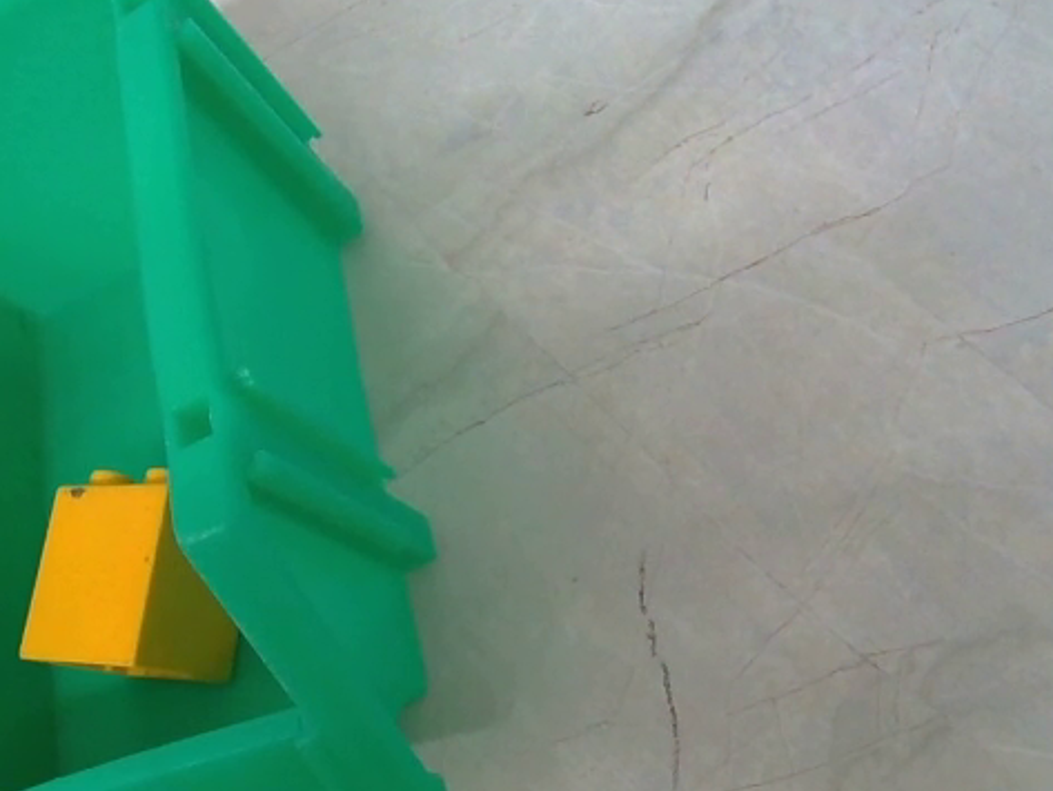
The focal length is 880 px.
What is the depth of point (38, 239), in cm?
23.0
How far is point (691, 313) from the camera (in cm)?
18.6
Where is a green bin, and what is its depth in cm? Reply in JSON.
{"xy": [74, 219], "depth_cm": 22.5}
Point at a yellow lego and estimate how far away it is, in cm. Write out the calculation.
Position in the image: (123, 607)
Endpoints: (125, 671), (154, 471)
Span in the image = √((154 - 125)² + (671 - 471)²) = 202 px
True span ≈ 4.3 cm
Depth = focal length · true span / span in the image = 880 · 4.3 / 202 = 18.7 cm
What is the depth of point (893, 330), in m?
0.168
